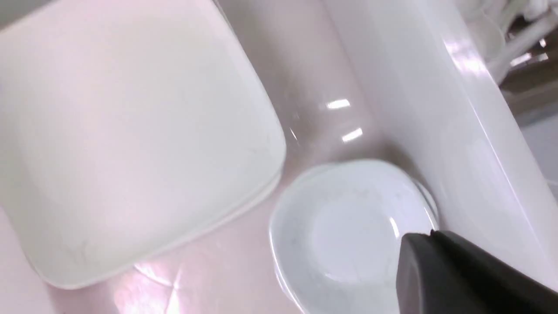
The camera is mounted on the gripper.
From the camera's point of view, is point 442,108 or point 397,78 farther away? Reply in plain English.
Point 397,78 is the farther one.
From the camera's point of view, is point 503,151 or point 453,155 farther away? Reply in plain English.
Point 453,155 is the farther one.
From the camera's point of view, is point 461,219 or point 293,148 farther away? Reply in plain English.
Point 293,148 is the farther one.
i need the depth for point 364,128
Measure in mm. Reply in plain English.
Estimated at 357 millimetres.
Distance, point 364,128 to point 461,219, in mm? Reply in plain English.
About 116 millimetres apart.
